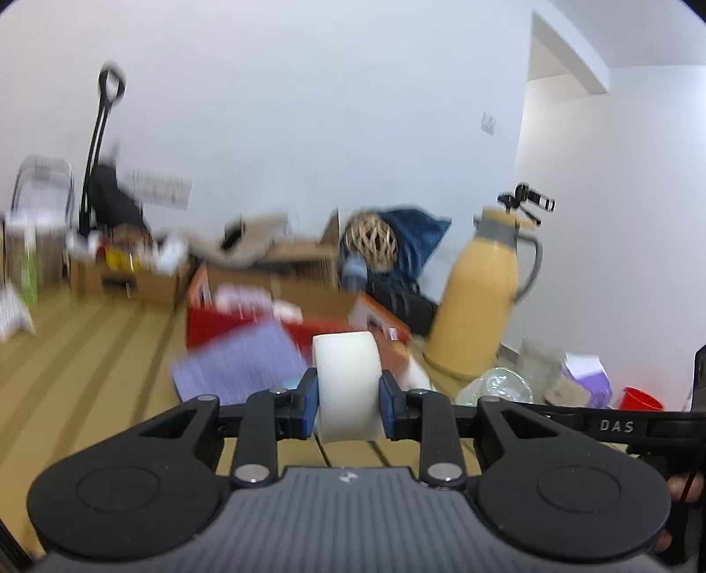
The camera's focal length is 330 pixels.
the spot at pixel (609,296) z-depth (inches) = 67
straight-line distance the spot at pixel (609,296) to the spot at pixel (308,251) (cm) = 206
